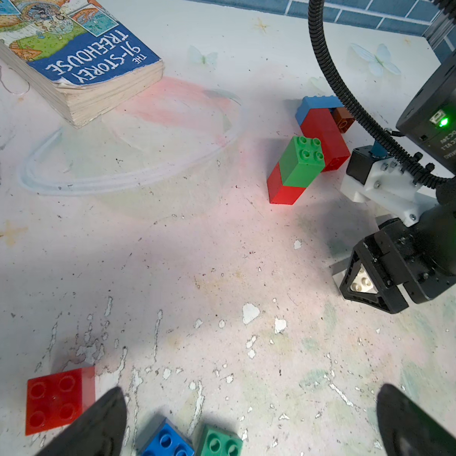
Operator: I'm aiming for the red square brick located at 56,398: left or right from here?
Robot: left
Operator: how far is the green brick located at 218,441 in front of gripper along the direction its pointing
Give it in cm. Round it. Just the number.
Robot: 5
Operator: what in-plane offset gets the end effector aligned with the blue brick located at 165,440 in the wrist cam view
Give it in cm. Round it.
Robot: left: 7, down: 13
Operator: Does the TCP fall short of the blue brick located at 165,440 after 9 cm along its heading? Return a boolean.
Robot: False
Operator: Which direction, left or right, aligns the end effector with the green brick located at 218,441?
Robot: left
Operator: how far ahead of the gripper tips is the red square brick located at 56,398 along its axis
Give it in cm. Round it. Just the number.
Robot: 5
